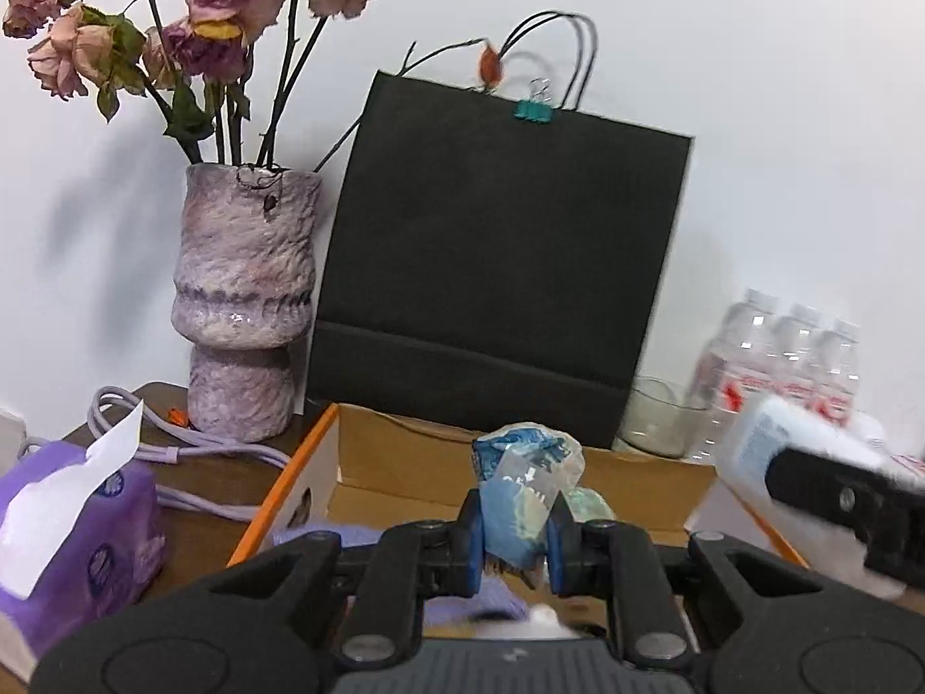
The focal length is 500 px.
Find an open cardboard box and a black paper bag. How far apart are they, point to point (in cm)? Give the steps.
Open cardboard box: at (414, 460), depth ≈ 38.0 cm
Black paper bag: at (500, 253), depth ≈ 36.0 cm
Difference across the image ≈ 17.1 cm
Depth difference = 38.0 - 36.0 = 2.0 cm
Straight-line distance = √(difference across the image² + depth difference²) = √(17.1² + 2.0²) = 17.2 cm
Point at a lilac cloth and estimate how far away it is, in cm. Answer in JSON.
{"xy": [494, 600], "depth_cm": 23.7}
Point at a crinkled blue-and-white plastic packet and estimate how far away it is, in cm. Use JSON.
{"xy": [525, 490], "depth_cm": 12.7}
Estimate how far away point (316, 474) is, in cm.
31.3
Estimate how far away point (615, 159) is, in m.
0.337
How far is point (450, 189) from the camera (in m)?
0.347
